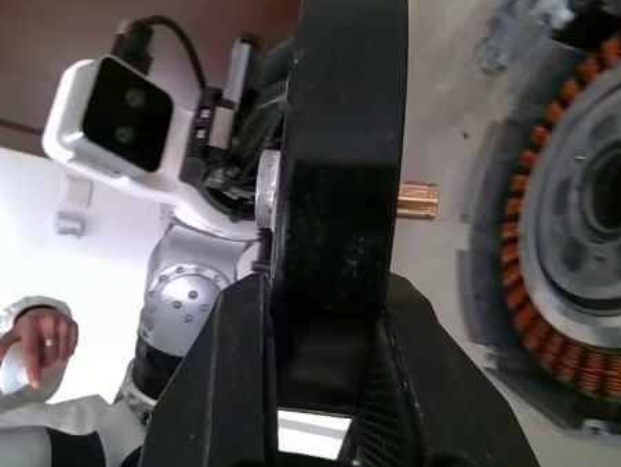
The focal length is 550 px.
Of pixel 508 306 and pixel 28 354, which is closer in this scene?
pixel 508 306

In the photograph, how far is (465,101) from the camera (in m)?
0.27

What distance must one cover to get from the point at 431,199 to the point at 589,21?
12.5 cm

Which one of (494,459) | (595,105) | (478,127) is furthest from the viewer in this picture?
(478,127)

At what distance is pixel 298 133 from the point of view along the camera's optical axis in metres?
0.07

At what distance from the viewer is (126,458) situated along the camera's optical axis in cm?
33.7

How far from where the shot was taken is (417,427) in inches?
2.43

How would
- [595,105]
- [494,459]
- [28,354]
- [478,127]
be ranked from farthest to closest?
[28,354], [478,127], [595,105], [494,459]

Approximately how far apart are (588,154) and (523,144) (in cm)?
4.5

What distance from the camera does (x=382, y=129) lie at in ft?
0.24

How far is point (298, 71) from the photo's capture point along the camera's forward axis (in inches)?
2.96

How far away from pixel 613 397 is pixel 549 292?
0.04 m

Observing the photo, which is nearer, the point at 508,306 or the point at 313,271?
the point at 313,271

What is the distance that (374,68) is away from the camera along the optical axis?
0.07m

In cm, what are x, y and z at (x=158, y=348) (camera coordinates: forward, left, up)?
(32.5, 9.3, -7.0)

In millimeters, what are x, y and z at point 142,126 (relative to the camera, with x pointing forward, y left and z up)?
(206, 65, 41)

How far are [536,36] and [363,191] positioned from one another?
17.5cm

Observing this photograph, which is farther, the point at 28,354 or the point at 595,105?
the point at 28,354

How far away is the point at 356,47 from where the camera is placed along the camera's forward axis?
0.250 ft

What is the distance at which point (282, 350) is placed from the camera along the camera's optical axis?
0.08 m

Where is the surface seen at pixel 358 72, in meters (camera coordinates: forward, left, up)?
(0.075, -0.006, 0.022)

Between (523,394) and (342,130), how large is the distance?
0.14m
